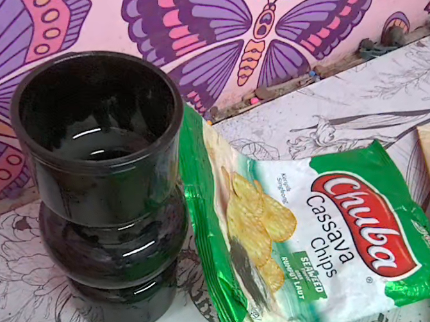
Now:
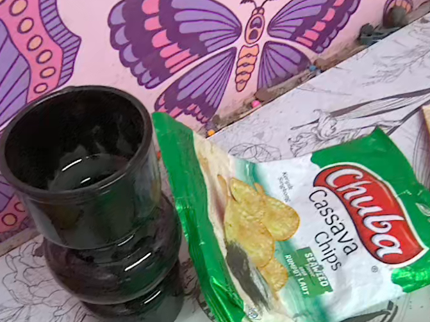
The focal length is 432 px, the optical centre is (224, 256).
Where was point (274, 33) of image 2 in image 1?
[281, 32]
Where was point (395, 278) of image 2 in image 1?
[388, 291]
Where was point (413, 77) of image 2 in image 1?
[408, 97]
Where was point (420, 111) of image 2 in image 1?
[414, 131]
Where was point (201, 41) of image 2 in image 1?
[211, 28]
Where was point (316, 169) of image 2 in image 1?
[314, 174]
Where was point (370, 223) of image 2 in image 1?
[366, 234]
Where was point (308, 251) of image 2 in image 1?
[304, 256]
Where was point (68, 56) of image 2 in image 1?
[75, 20]
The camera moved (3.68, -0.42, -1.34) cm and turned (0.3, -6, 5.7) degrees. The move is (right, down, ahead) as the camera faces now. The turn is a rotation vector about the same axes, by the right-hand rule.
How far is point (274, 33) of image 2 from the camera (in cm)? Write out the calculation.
Same point in image 1: (281, 32)
Lens distortion: small, but non-square pixels can throw off triangulation
Estimated depth ≈ 51.6 cm
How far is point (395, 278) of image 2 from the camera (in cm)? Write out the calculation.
Same point in image 1: (388, 291)
Lens distortion: small
Without the rotation = (388, 291) rotated by (-0.3, 6, -5.7) degrees = (445, 275)
Shift in x = 445 - 395 = 50 px
Pixels from centre = 445 - 224 = 221 px
Depth = (focal length · move right - pixels from centre · move ahead) / shift = (432 · 3.68 - 221 · (-1.34)) / 50 = (1589.76 - (-296.14)) / 50 = 1885.9 / 50 = 37.7 cm
